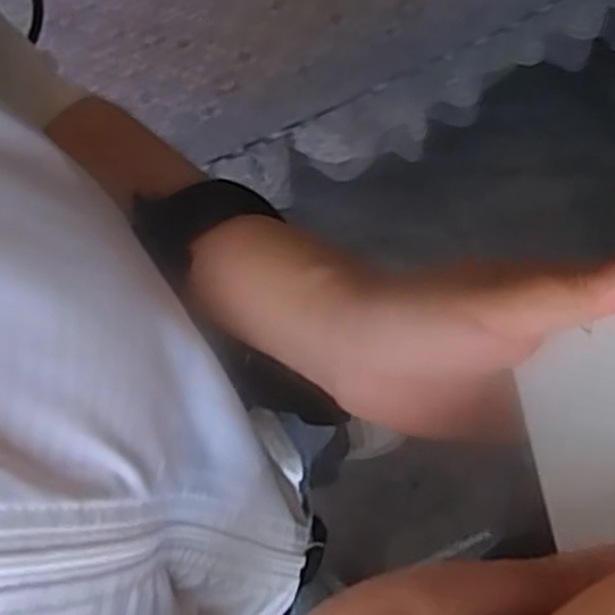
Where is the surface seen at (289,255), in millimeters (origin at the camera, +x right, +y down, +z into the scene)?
(-5, -20, 290)

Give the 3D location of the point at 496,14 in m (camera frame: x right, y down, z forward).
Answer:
(0.232, -0.360, 0.922)

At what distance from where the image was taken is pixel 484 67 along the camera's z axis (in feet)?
3.404

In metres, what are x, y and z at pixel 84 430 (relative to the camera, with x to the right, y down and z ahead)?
(-0.055, 0.030, 0.217)

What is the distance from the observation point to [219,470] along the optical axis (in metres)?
0.294

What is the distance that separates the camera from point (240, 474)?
30.3 centimetres

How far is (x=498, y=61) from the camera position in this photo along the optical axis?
1048 mm

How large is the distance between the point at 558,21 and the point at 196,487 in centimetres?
94.3

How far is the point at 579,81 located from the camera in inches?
48.91

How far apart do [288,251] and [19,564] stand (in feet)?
0.441

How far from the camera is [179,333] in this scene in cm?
25.6

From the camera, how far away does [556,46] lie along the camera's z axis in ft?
3.534

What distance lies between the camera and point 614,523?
0.209 m

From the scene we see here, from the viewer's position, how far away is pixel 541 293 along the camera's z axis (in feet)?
0.733
